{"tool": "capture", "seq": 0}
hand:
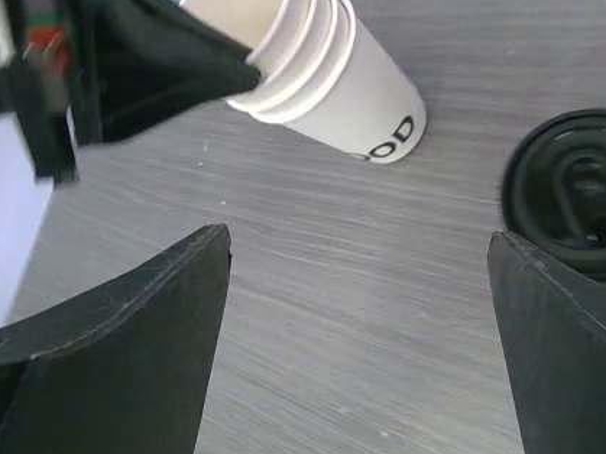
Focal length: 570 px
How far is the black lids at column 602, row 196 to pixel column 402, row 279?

I get 15.6 cm.

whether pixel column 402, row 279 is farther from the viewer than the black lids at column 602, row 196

yep

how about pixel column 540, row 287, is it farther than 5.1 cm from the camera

yep

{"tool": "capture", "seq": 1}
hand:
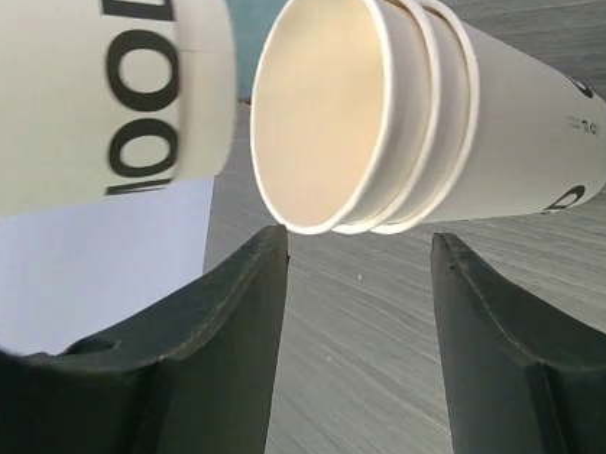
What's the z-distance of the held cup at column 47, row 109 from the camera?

Roughly 12.6 cm.

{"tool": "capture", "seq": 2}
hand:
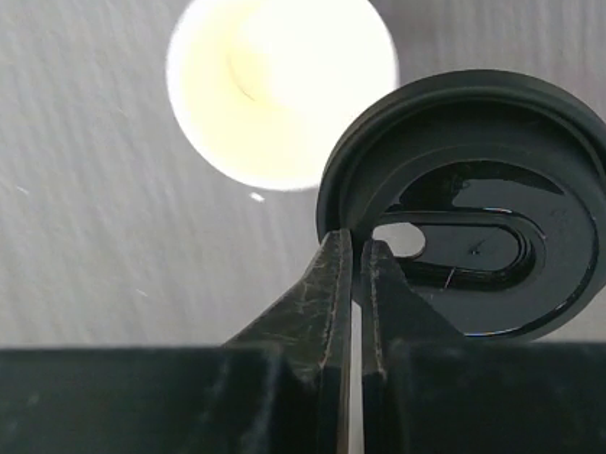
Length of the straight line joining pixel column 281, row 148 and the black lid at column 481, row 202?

Close to 12.2 cm.

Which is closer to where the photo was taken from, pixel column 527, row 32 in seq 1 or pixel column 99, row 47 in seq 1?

Pixel column 99, row 47 in seq 1 is closer.

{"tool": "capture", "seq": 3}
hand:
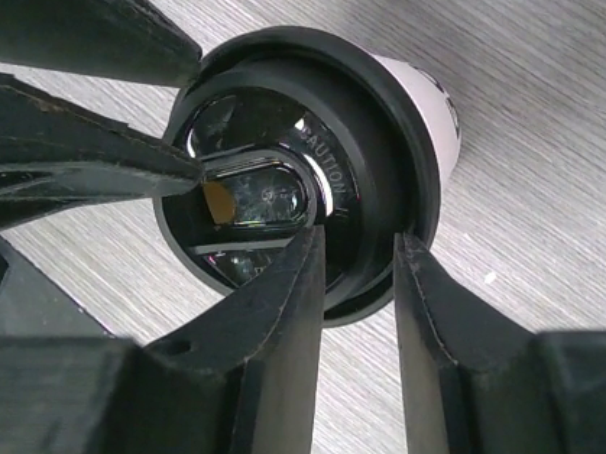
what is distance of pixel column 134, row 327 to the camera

It's roughly 37.4 cm from the lens.

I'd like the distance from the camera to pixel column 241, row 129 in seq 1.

The camera is 58.7 cm from pixel column 241, row 129 in seq 1.

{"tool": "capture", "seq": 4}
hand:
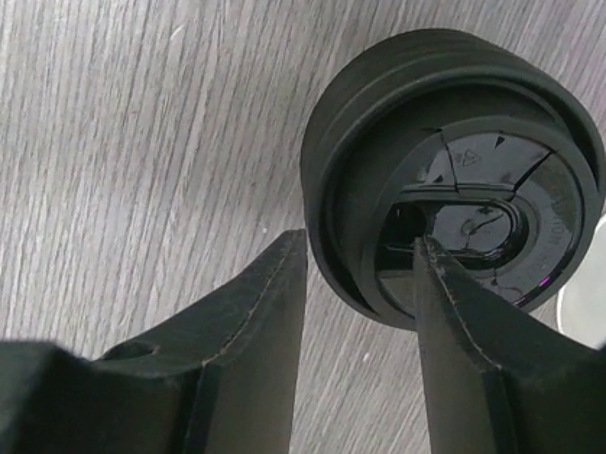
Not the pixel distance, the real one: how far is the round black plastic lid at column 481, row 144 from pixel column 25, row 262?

The distance is about 14.3 cm.

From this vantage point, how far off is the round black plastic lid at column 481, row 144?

13.5 cm, roughly.

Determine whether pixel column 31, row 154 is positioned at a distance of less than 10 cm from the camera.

nope

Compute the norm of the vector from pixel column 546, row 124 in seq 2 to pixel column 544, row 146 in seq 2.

It's about 0.7 cm.

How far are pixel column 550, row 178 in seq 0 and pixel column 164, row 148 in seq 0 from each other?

approx 41.5 cm

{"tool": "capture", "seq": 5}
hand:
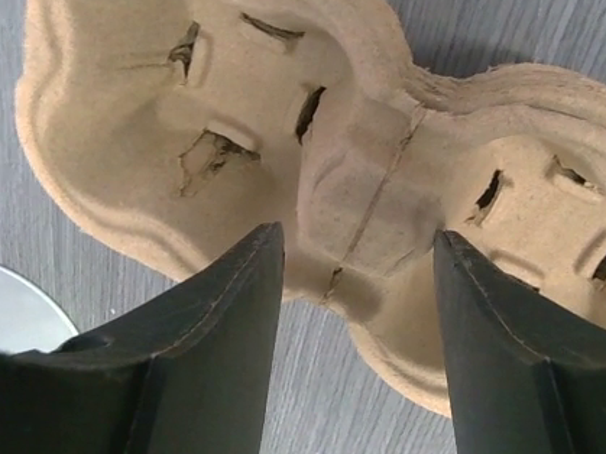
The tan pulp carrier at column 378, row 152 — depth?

It's about 14.0 cm away.

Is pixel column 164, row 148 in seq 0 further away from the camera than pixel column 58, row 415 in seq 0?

yep

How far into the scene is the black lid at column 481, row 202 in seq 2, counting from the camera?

The camera is 13.4 cm from the black lid at column 481, row 202 in seq 2.

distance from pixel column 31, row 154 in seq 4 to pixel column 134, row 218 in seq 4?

Just about 3.5 cm.

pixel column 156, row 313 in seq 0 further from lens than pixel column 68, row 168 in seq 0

nope

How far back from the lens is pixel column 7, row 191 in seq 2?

34.7 cm from the camera.

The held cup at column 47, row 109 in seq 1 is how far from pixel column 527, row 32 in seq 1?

Roughly 24.4 cm.

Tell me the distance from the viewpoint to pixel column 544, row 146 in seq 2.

It's roughly 12.5 cm from the lens.

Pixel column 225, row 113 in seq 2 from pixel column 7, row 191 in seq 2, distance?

roughly 17.8 cm

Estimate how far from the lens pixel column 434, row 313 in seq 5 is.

I'd estimate 17.8 cm.

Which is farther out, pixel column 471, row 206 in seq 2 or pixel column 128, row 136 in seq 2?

Looks like pixel column 128, row 136 in seq 2.

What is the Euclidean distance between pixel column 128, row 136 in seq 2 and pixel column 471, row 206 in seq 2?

approx 25.1 cm

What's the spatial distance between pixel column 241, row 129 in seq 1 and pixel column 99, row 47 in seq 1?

I get 46.4 cm.

